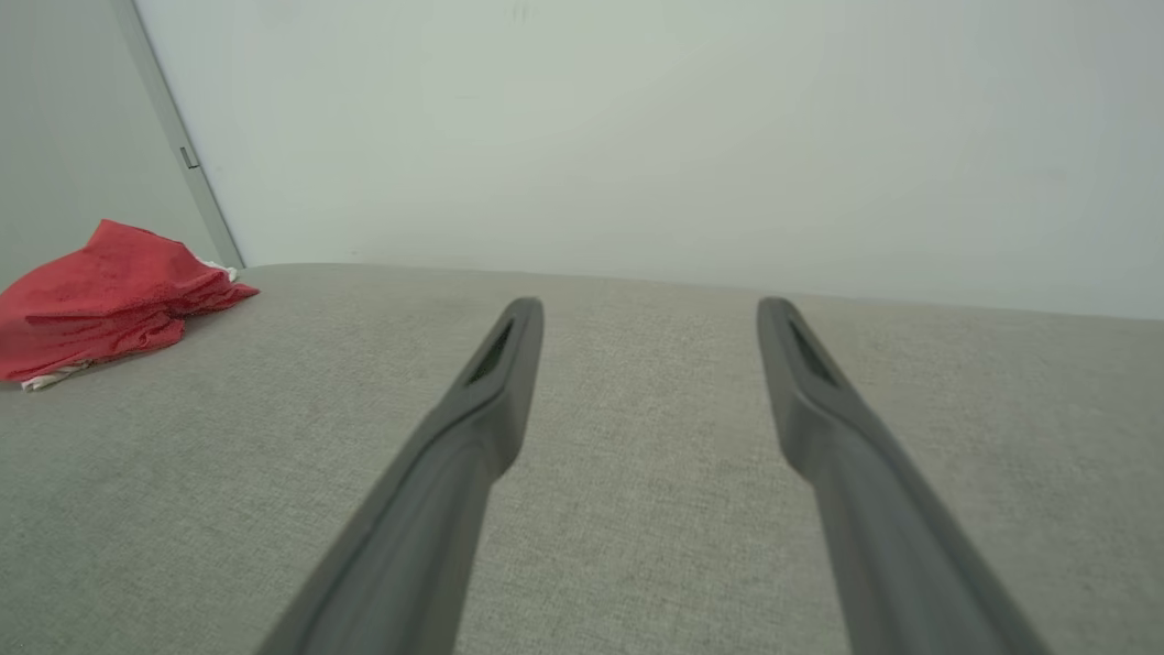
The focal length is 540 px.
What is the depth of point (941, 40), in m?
0.50
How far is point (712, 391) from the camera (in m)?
0.33
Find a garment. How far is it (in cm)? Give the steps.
Position in the image: (95, 304)
Endpoints: (61, 257), (121, 357)
Apparent size = √((121 - 61)² + (357 - 257)²) = 117 px
Actual size ≈ 9.2 cm
Depth = focal length · actual size / apparent size = 540 · 9.2 / 117 = 42.5 cm
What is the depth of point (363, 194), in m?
0.80
